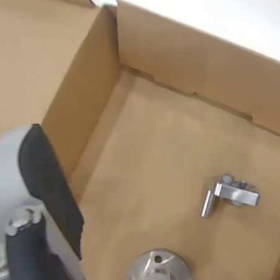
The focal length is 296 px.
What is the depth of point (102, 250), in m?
0.25
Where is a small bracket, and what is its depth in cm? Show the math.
Location: (233, 194)
Edge pixels: (204, 199), (253, 187)
Size in the image = sqrt((253 - 204)^2 + (199 - 187)^2) = 50 px
True size: about 4.2 cm
Depth = focal length * true size / size in the image = 296 * 4.2 / 50 = 24.9 cm
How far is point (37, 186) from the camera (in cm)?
9.4
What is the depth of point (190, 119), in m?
0.27
